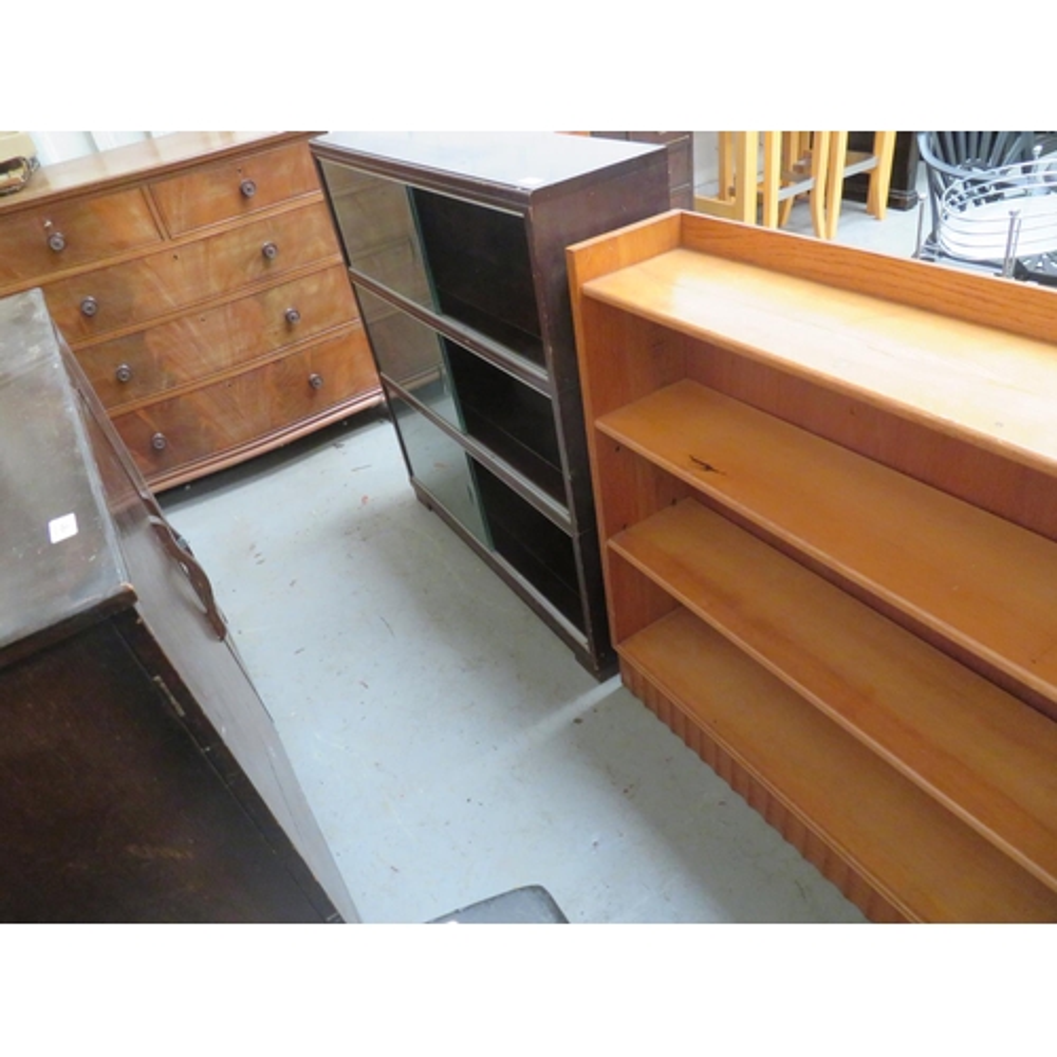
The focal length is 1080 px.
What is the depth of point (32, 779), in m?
1.201
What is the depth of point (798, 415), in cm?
170.2
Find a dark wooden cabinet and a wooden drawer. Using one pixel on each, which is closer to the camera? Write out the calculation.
Dark wooden cabinet: pixel (489, 332), depth ≈ 202.7 cm
Wooden drawer: pixel (189, 273), depth ≈ 260.3 cm
Compare the depths: 202.7 < 260.3
Answer: dark wooden cabinet
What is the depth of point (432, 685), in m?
2.176
